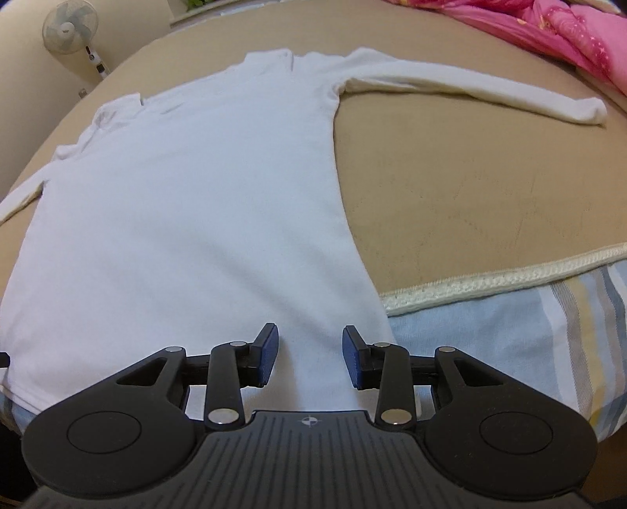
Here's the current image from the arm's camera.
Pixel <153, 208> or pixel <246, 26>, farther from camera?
Pixel <246, 26>.
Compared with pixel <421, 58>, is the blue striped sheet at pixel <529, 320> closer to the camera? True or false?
True.
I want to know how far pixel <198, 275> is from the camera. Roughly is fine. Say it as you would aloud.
Two hundred five millimetres.
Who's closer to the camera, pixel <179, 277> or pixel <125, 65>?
Pixel <179, 277>.
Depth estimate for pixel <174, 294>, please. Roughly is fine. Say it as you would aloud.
Two hundred millimetres.
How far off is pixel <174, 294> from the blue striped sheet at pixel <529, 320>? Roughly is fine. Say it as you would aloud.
Two hundred forty-nine millimetres.
